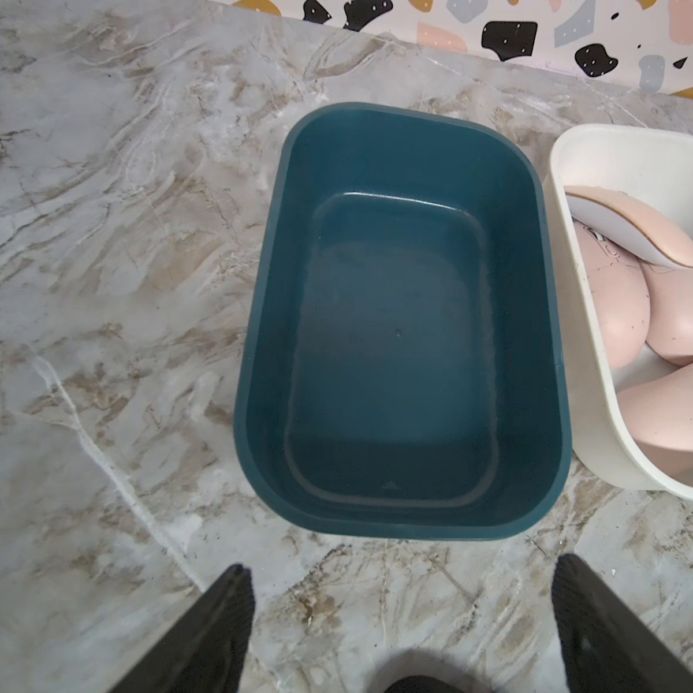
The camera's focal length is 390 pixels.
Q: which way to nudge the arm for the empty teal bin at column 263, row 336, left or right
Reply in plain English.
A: To reach the empty teal bin, the hand has to go left.
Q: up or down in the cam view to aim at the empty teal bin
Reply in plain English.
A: From the wrist cam's viewpoint, getting the tool on the empty teal bin means going up.
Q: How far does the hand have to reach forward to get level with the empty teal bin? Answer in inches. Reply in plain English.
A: Measured along the approach axis, the fingertips are short of the empty teal bin by 4.6in.
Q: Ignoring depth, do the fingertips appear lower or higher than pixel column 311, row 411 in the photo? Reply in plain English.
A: In the photo, the fingertips appear lower than pixel column 311, row 411.
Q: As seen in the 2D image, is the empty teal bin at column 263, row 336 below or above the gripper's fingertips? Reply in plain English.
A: In the 2D image, the empty teal bin at column 263, row 336 is above the gripper's fingertips.
